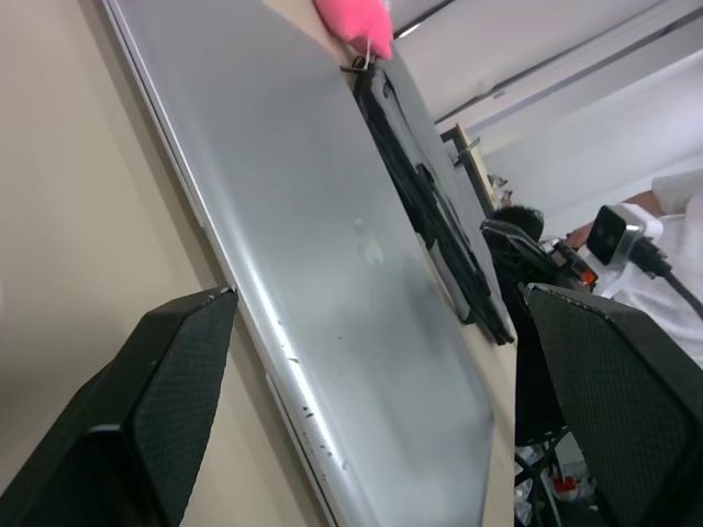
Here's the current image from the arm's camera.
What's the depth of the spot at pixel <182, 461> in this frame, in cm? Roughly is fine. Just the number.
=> 7
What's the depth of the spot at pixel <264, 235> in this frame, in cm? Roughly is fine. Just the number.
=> 15
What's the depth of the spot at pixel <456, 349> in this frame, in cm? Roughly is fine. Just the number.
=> 33
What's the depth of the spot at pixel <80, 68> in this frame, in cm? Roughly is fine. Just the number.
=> 12
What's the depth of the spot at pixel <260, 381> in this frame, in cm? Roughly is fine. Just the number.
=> 13
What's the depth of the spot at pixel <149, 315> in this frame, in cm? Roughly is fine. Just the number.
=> 8
